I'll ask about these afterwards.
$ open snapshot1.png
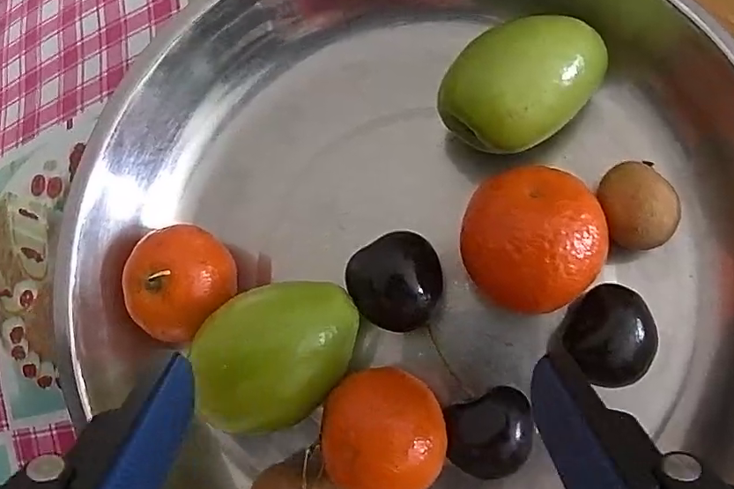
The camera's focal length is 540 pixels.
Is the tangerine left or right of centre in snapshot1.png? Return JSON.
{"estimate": "left"}
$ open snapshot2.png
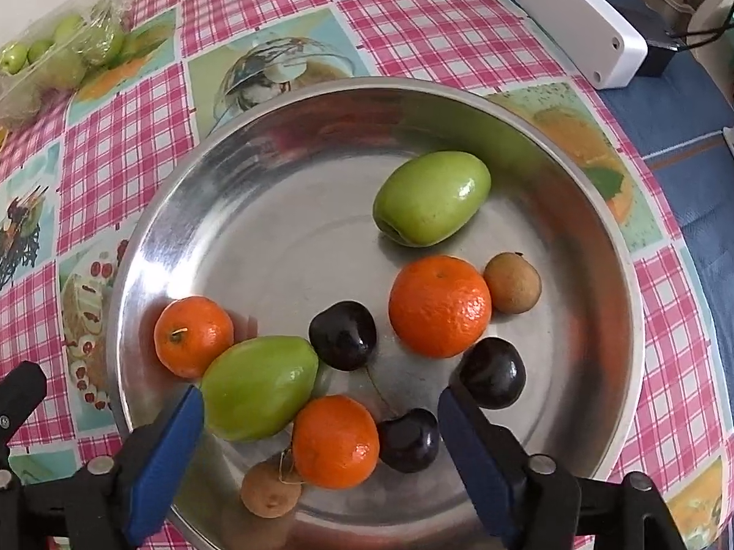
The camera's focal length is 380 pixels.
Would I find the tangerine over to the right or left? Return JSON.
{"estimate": "left"}
